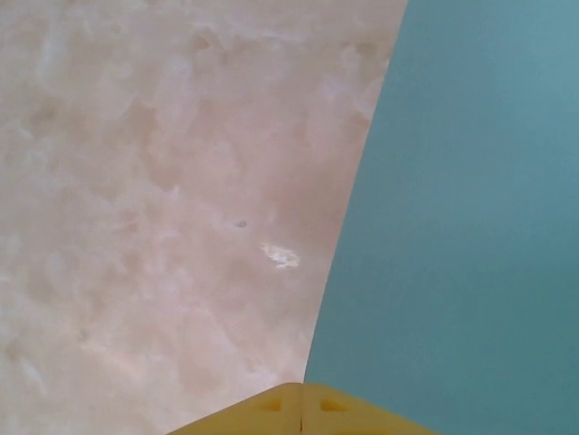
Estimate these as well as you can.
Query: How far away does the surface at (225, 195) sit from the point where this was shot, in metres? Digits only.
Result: 0.219
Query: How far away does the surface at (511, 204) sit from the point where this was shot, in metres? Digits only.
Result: 0.172
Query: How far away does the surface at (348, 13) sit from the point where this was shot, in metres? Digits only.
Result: 0.219
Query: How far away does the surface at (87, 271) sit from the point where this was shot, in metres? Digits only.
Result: 0.240
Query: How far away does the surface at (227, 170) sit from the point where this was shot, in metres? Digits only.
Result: 0.222
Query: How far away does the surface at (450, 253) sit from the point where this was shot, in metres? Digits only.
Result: 0.175
